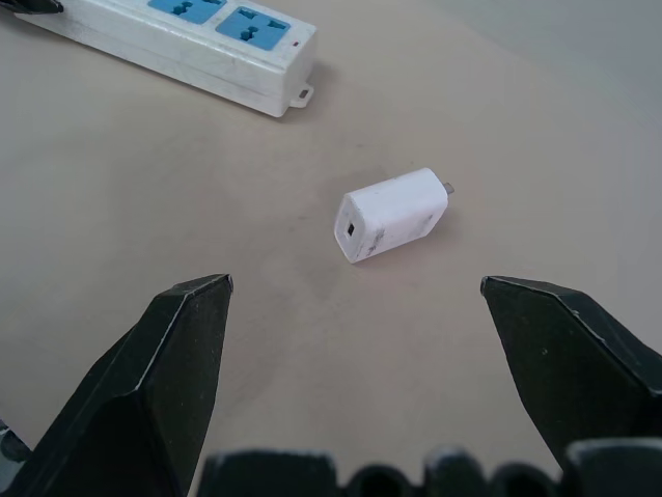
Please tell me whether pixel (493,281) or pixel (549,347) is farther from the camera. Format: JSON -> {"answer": "pixel (493,281)"}
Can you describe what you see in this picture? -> A white charger plug lies on a plain beige surface between two black gripper fingers, with part of a white power strip with blue sockets at the top left.
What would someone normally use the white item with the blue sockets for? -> Powering several devices
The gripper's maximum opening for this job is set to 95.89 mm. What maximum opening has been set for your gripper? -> The maximum opening is set to 95.89 mm.
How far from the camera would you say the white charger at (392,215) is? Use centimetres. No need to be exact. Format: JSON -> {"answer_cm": 19}
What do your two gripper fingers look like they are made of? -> They look like they are made of hard black plastic or painted metal.
